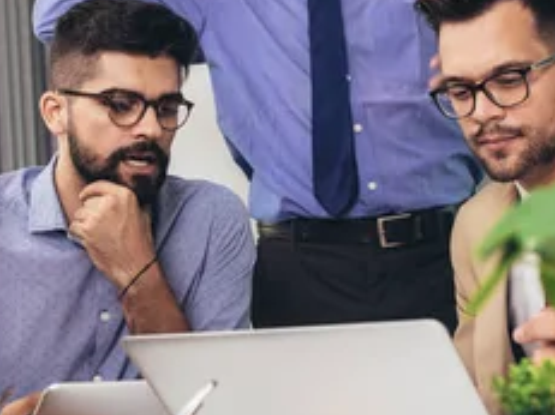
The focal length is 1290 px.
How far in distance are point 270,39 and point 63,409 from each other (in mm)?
1203

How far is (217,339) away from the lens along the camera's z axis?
135 cm

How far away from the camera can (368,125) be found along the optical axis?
251 cm

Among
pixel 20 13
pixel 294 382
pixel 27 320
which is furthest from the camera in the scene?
pixel 20 13

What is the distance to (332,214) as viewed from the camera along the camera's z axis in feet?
8.08

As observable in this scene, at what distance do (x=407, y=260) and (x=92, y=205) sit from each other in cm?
60

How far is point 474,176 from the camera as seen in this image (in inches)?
101

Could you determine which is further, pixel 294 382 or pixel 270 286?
pixel 270 286

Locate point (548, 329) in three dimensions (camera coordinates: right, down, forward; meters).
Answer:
(0.26, 0.12, 1.23)

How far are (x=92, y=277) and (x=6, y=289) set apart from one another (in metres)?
0.15

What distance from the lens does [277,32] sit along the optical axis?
263 cm

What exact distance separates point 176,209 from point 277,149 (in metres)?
0.32

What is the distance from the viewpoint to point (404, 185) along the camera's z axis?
2469 millimetres

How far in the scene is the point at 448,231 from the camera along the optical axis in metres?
2.43

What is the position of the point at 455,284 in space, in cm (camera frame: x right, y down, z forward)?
(30, 13, 219)

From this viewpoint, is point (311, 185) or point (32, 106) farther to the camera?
point (32, 106)

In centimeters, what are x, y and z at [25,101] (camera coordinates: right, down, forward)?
(-90, -38, 455)

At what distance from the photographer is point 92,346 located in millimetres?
2194

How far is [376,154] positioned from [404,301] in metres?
0.30

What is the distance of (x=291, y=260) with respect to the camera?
247cm

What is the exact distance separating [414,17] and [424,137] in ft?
0.81

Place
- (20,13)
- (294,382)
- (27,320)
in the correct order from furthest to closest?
(20,13) > (27,320) > (294,382)
